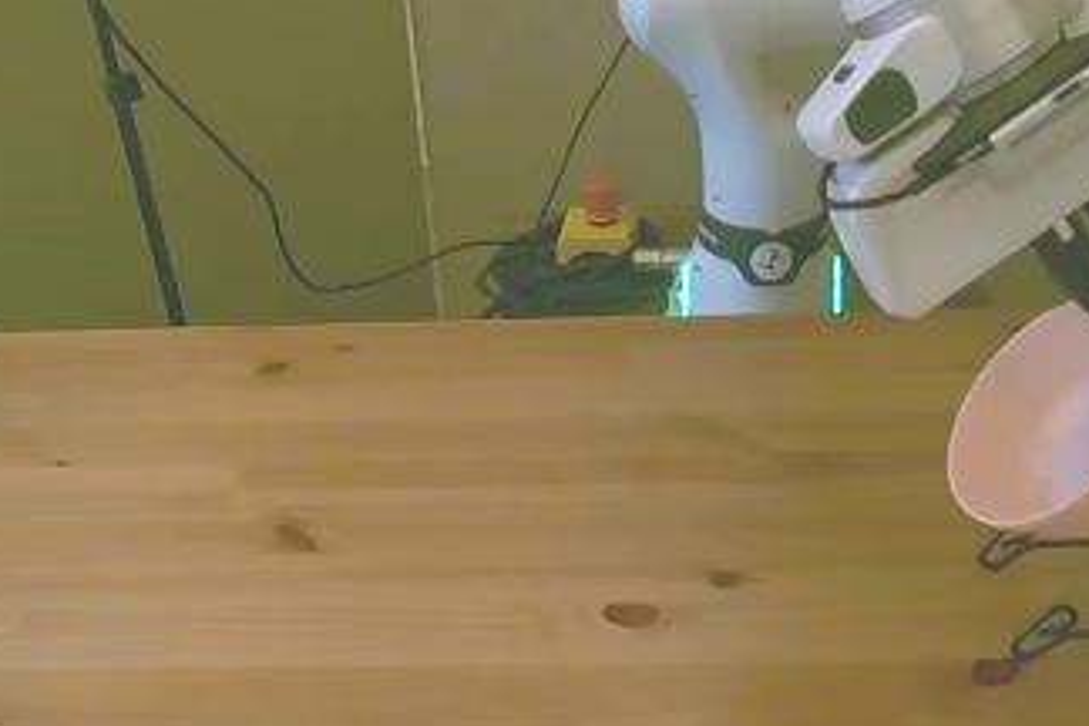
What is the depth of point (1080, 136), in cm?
58.4
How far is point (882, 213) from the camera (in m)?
0.588
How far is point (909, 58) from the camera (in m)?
0.555
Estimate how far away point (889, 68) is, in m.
0.558
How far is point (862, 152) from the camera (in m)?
0.569
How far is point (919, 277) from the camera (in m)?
0.598
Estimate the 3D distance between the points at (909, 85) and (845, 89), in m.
0.033
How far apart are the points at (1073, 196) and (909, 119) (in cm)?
9.0
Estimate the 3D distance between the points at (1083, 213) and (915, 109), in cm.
10.2
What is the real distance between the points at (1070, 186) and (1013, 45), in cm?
7.7
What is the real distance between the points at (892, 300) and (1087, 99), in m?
0.119
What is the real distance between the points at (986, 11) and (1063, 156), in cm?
8.2
